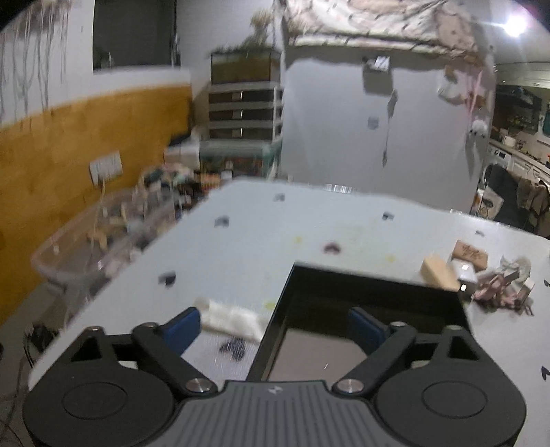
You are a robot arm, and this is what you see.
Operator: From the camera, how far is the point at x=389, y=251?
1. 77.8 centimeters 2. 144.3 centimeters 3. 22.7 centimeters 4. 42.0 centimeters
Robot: 4
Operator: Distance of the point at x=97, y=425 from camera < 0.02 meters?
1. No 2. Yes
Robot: 1
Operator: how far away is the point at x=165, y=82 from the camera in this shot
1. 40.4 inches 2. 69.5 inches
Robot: 1
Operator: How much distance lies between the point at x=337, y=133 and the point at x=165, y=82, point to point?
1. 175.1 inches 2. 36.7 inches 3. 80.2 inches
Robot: 2
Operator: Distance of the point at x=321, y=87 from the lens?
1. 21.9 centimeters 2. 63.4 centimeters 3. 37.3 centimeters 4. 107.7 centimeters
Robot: 4
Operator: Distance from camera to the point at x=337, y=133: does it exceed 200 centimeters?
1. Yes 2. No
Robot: 2
